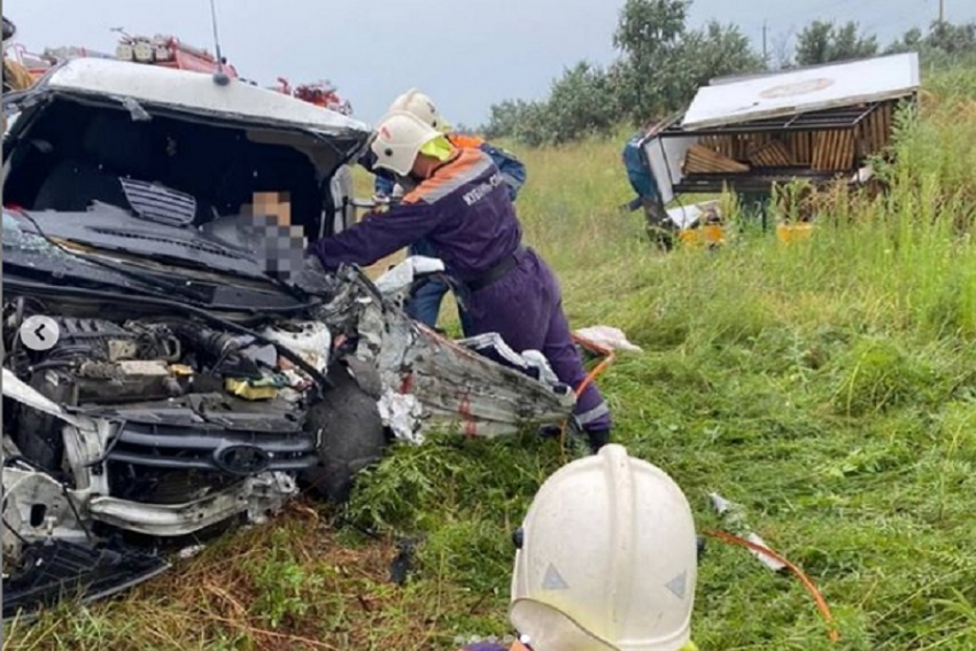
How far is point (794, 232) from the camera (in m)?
7.562
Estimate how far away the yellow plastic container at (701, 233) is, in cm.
837.5
